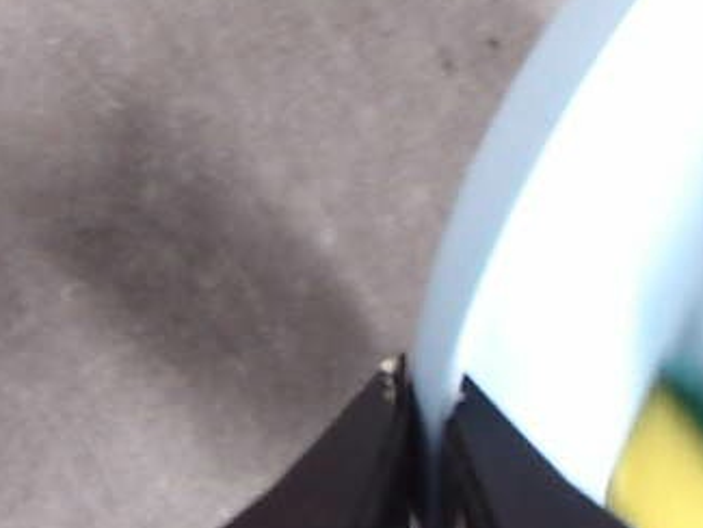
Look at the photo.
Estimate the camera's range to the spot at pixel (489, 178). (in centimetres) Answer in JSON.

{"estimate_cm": 11.9}

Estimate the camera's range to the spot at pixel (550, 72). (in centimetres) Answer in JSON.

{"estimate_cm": 11.8}

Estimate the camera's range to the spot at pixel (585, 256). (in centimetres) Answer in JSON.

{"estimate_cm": 15.3}

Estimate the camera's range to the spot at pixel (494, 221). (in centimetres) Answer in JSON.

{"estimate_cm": 11.3}

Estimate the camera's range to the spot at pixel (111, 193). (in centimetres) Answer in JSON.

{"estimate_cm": 29.2}

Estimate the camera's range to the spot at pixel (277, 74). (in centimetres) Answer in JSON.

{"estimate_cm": 32.8}

